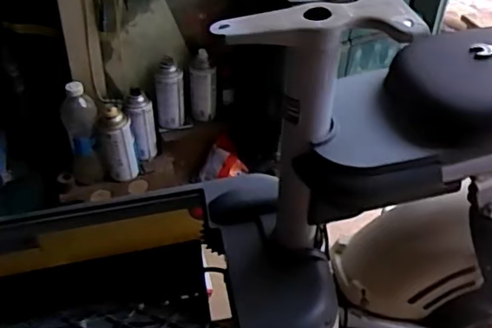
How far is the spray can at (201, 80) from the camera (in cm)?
119.5
